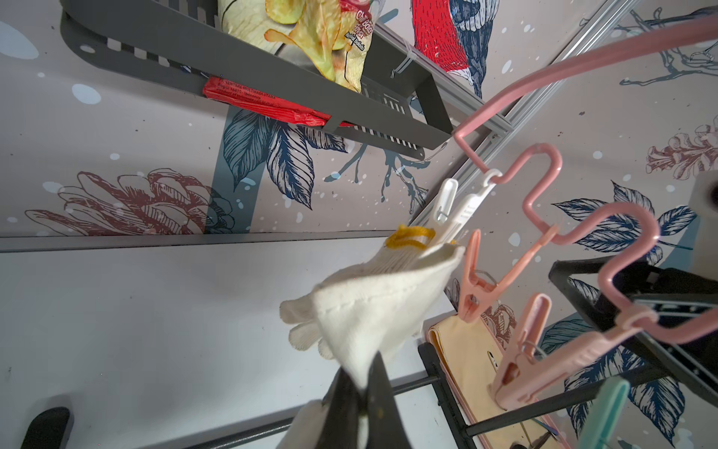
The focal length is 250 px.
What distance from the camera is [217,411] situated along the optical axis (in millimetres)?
330

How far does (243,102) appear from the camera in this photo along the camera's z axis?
0.22 meters

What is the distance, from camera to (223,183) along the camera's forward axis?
469mm

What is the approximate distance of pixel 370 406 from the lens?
0.07 m

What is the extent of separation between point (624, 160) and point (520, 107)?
245 mm

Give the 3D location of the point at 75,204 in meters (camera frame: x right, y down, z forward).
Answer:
(-0.414, -0.021, 0.370)

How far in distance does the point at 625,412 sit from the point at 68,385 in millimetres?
952

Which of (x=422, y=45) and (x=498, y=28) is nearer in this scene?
(x=422, y=45)

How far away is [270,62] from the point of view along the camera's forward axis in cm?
19.5

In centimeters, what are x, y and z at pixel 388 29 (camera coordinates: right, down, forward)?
(4.3, -25.0, 35.4)

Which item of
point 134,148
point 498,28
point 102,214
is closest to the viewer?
point 134,148

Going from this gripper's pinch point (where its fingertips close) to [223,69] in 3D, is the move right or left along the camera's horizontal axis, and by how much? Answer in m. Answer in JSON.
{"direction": "left", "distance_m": 0.101}

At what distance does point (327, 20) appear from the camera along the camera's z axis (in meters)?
0.21

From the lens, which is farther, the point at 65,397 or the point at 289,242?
the point at 289,242

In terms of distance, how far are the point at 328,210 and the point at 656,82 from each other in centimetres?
73.2

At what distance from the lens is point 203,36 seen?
0.17 metres

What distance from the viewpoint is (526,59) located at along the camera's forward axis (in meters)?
0.58

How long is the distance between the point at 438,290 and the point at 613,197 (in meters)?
0.69

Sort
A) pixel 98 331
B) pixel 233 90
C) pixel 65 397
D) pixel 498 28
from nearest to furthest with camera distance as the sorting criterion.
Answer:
pixel 233 90 → pixel 65 397 → pixel 98 331 → pixel 498 28

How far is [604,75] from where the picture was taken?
1.827 ft

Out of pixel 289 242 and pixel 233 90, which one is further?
pixel 289 242

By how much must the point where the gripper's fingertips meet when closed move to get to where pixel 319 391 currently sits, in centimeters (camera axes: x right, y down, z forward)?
(-6.2, 21.2, 31.4)

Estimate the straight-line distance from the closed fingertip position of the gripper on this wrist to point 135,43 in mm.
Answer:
220

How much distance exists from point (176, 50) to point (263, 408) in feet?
1.33

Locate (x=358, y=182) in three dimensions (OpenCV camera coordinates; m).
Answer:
(0.003, -0.089, 0.656)

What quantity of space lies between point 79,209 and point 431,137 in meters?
0.53

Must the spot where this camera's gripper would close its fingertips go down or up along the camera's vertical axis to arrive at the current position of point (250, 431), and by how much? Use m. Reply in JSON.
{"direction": "down", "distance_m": 0.208}
